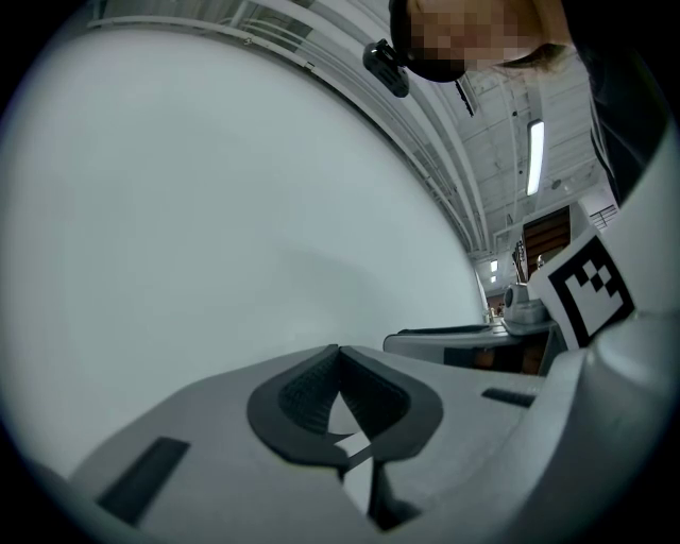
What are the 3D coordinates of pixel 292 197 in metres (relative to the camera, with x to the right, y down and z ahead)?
(-0.083, -0.131, 0.257)

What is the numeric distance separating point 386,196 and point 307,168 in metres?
0.348

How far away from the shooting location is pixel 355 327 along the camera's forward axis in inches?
10.77

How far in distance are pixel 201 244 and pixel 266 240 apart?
0.269ft

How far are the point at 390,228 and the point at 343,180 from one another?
0.207 meters

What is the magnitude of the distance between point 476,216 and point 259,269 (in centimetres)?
255.8

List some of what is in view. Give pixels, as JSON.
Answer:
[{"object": "strip light", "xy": [534, 157]}]

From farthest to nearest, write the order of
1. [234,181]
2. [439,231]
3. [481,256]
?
[481,256] → [439,231] → [234,181]

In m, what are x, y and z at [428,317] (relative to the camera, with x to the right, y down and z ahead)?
(0.308, 0.156, 0.509)

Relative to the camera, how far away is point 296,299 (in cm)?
21.6

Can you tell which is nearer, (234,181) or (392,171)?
(234,181)

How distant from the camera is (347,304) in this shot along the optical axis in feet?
0.913

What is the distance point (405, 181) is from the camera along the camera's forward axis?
2.769ft

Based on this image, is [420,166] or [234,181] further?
[420,166]

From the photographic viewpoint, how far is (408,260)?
1.667 ft

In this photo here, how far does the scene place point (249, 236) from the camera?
191 millimetres

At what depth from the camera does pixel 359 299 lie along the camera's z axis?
30.2cm

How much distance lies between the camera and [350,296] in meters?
0.287
